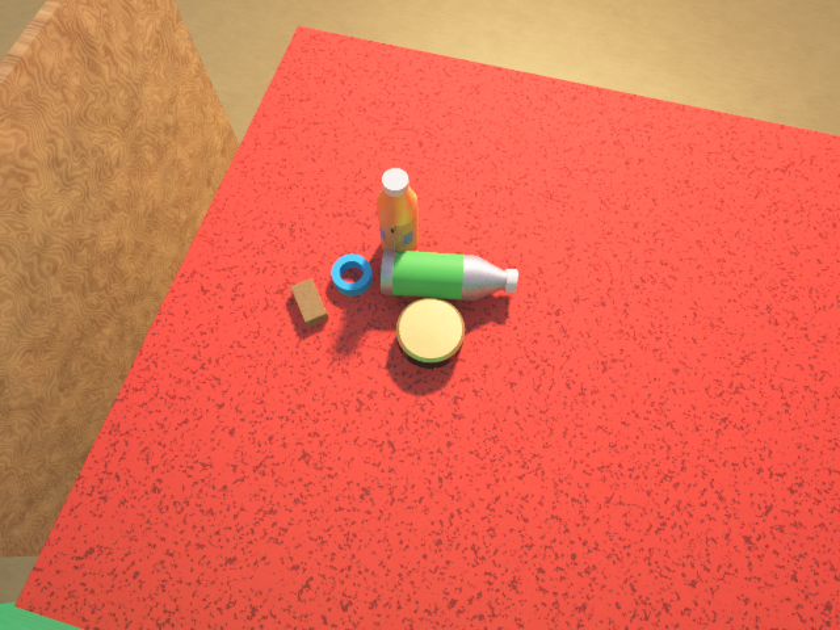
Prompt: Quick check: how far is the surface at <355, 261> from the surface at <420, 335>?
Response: 141 mm

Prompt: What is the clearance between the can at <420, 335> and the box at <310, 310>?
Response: 91 mm

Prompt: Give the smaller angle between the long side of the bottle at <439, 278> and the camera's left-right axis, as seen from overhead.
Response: 5°

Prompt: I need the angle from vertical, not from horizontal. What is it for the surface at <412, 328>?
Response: 90°

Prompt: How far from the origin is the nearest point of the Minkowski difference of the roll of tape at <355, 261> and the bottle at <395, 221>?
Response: 30 mm

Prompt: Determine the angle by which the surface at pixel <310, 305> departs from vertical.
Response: 90°

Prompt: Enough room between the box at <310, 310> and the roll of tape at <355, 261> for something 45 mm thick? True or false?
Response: false

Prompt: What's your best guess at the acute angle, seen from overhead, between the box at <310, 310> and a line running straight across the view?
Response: 65°

